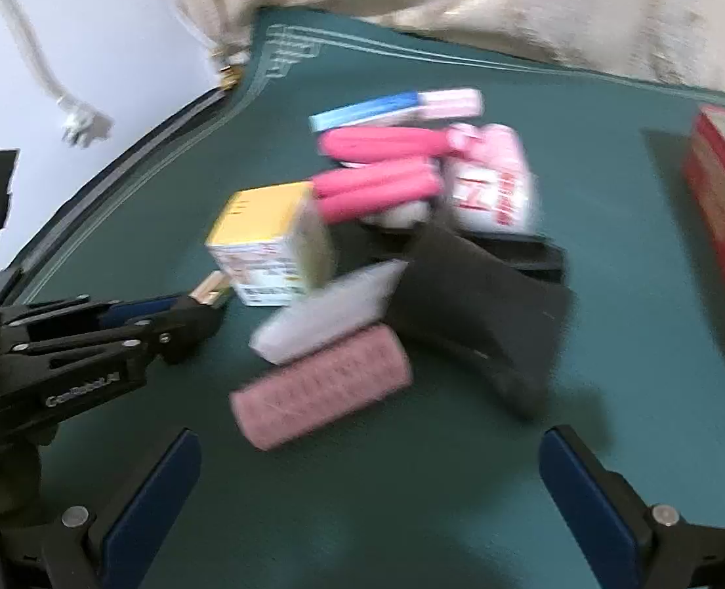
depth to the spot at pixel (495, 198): 7.7 inches
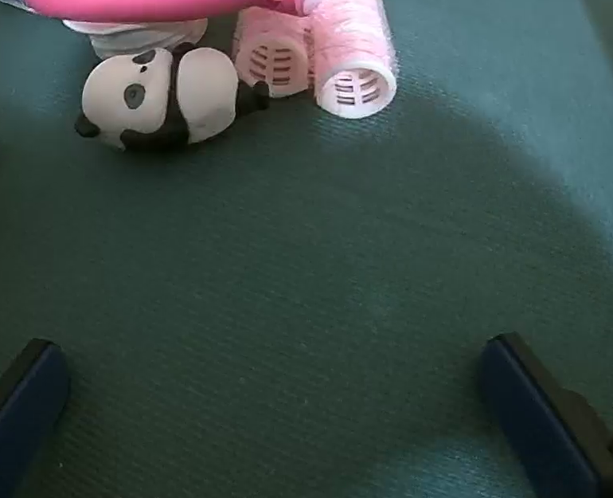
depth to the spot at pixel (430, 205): 5.5 inches
